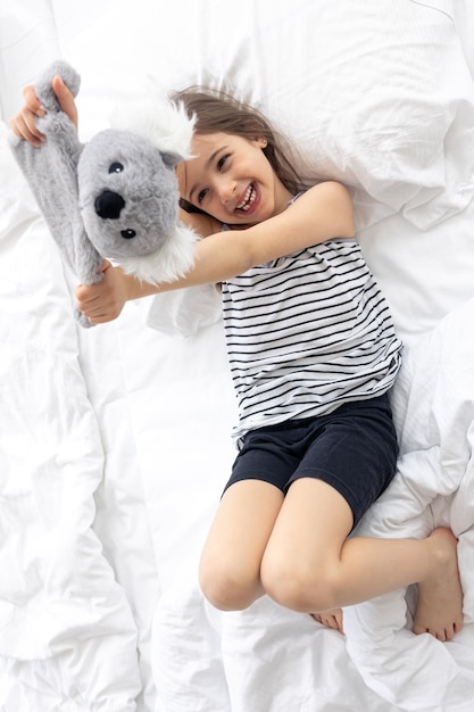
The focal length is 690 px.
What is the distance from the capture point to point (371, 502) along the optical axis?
0.98 m

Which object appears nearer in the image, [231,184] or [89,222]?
[89,222]

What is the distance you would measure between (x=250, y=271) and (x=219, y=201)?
0.38 feet

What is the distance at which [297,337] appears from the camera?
107 centimetres

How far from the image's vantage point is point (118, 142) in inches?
25.4

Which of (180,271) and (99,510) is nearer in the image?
(180,271)

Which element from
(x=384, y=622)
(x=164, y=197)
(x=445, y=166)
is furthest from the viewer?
(x=445, y=166)

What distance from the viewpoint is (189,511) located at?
3.78 ft

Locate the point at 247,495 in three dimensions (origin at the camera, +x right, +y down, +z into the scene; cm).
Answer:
(1, 20, 98)

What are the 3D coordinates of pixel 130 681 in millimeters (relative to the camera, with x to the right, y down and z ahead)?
(-168, 513, 1084)

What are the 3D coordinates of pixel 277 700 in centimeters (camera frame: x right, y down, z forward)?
(6, 50, 99)

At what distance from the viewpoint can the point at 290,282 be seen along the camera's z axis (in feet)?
3.53

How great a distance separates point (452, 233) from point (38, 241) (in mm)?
765

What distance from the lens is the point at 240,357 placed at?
1105mm

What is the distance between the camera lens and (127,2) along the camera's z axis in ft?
4.16

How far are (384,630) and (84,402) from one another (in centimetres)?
64

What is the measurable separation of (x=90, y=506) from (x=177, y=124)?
2.32 ft

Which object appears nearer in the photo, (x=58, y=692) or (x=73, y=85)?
(x=73, y=85)

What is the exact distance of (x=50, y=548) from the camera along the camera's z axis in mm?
1134

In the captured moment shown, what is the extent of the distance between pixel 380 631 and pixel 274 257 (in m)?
0.54

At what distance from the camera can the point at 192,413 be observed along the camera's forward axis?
1.22 metres

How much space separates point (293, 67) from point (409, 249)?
13.9 inches

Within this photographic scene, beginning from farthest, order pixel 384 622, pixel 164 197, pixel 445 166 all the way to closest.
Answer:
1. pixel 445 166
2. pixel 384 622
3. pixel 164 197
